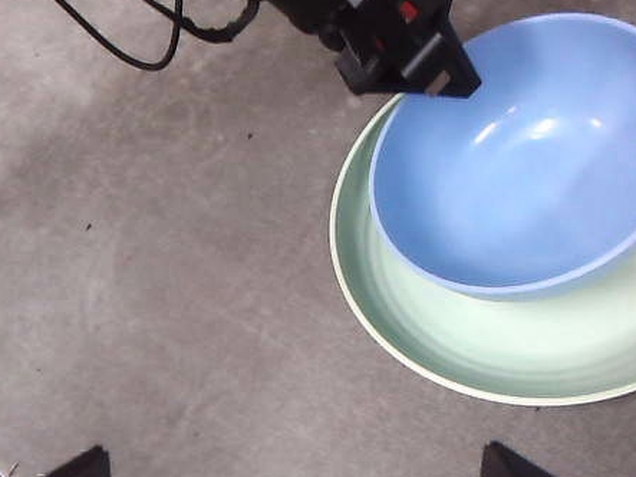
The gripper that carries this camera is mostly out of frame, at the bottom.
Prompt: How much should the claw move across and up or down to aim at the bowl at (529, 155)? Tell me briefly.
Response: 12 cm right and 3 cm up.

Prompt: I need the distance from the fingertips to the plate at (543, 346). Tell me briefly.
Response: 22 cm in a straight line.

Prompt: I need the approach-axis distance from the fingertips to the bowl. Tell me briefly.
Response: Still 23 cm.

